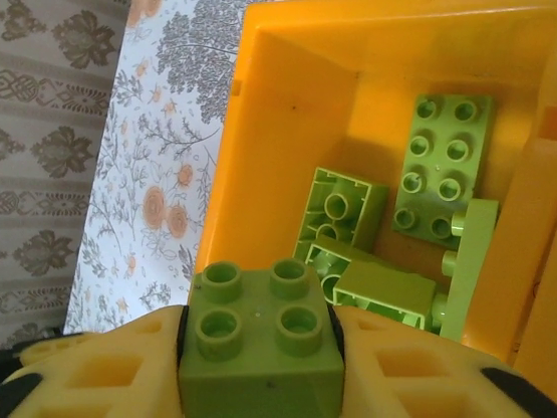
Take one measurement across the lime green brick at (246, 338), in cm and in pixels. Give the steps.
Physical size ≈ 3.0 cm
Opposite edges: (185, 338), (334, 338)
Apparent size = 334 - 185 = 149 px
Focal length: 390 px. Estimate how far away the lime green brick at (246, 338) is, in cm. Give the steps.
Depth = focal length * physical size / apparent size = 390 * 3.0 / 149 = 7.9 cm
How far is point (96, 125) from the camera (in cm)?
51.1
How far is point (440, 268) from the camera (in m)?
0.172
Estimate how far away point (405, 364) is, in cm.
7.1
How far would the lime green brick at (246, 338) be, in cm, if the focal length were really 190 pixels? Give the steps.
Depth = focal length * physical size / apparent size = 190 * 3.0 / 149 = 3.8 cm
